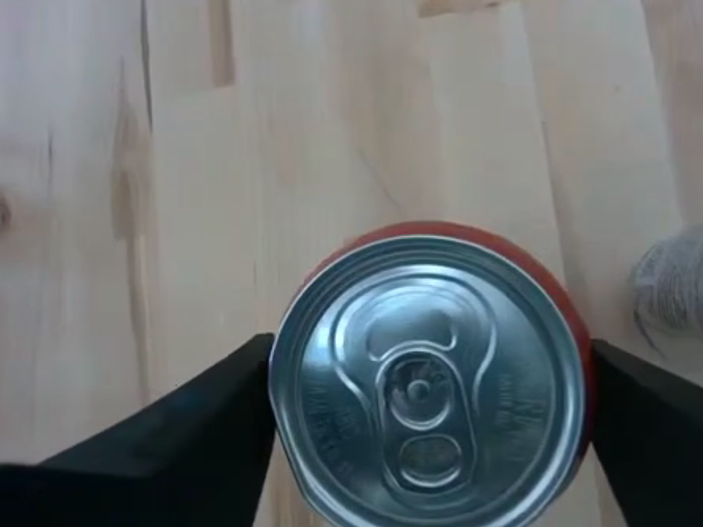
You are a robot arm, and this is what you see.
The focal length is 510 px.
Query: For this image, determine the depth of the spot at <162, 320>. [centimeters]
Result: roughly 23.6 cm
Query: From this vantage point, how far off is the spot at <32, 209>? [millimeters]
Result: roughly 260 mm
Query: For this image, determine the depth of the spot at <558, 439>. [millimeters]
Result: roughly 81 mm
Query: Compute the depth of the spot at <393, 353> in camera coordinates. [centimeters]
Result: roughly 8.7 cm
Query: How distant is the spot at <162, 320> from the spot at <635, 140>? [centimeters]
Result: roughly 21.5 cm
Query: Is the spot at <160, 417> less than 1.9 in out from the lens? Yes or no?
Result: no
